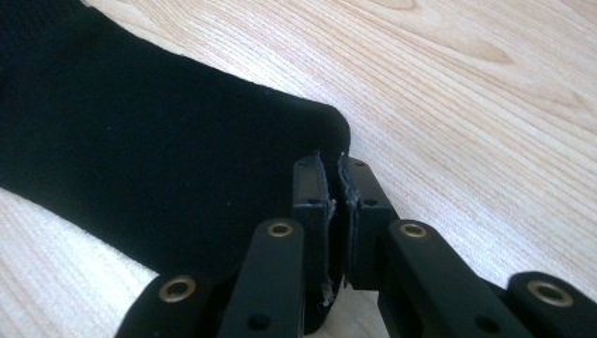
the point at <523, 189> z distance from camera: 12 centimetres
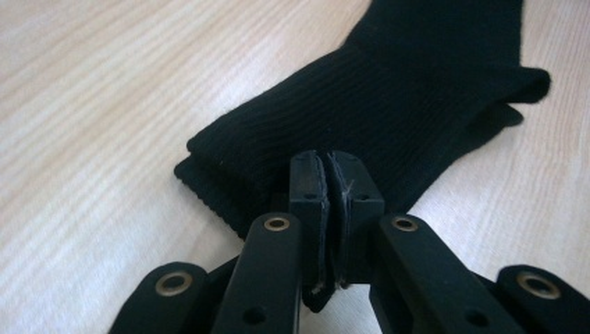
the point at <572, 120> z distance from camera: 15 centimetres
